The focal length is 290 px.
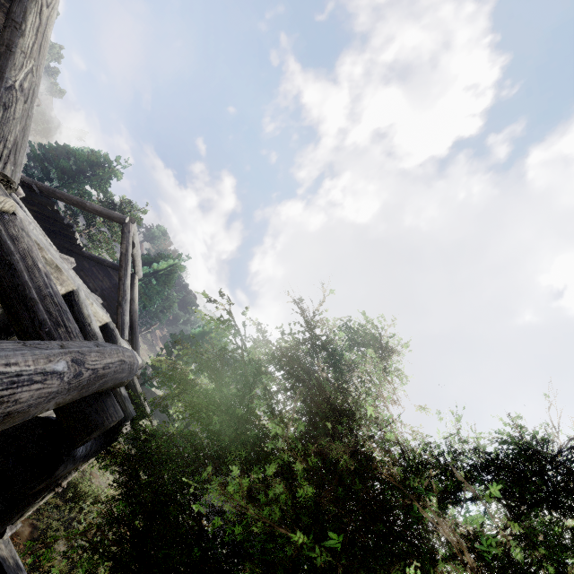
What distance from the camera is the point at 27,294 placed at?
2.67m

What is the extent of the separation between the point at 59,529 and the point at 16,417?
12.0 metres

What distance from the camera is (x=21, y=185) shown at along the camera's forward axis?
11.6 m

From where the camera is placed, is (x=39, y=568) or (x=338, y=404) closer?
(x=338, y=404)

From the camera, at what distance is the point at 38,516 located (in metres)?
8.81

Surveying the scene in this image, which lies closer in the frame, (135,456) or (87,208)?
(135,456)

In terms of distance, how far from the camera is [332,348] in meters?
3.45

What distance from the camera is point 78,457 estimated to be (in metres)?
3.10

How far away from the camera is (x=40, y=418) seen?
2523 mm

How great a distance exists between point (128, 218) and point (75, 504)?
36.6ft

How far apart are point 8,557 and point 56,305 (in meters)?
5.13

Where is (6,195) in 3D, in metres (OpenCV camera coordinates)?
(-2.82, -0.92, 2.89)

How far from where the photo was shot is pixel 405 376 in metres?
4.61

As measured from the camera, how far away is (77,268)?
15.5 m

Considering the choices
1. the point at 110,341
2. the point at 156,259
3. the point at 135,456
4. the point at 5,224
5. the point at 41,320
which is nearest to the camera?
the point at 41,320

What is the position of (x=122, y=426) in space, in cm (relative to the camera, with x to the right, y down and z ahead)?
(-265, 225, 463)

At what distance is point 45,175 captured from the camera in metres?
24.7

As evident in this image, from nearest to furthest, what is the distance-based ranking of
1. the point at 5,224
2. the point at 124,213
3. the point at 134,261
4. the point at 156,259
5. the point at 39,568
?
the point at 5,224, the point at 39,568, the point at 134,261, the point at 124,213, the point at 156,259

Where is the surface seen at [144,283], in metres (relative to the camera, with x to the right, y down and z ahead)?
(-15.36, -0.34, 31.02)

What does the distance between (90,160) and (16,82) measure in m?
29.2

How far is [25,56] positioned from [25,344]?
4076mm

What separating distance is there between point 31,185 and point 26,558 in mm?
12111

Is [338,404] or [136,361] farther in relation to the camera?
[338,404]
